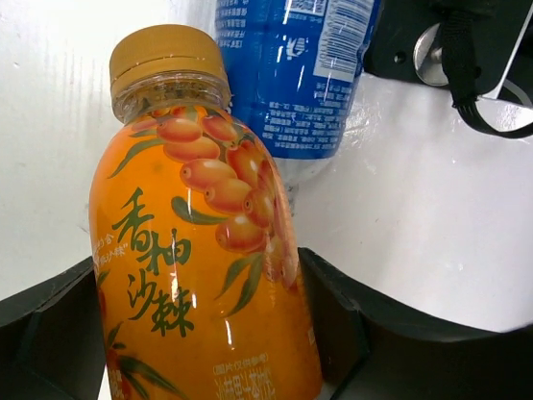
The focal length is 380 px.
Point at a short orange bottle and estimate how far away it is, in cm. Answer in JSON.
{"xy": [211, 353], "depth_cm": 8.5}
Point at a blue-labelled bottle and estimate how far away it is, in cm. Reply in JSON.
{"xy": [295, 36], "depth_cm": 13.1}
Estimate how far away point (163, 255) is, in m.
0.09
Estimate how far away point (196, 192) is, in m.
0.10
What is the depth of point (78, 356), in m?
0.03
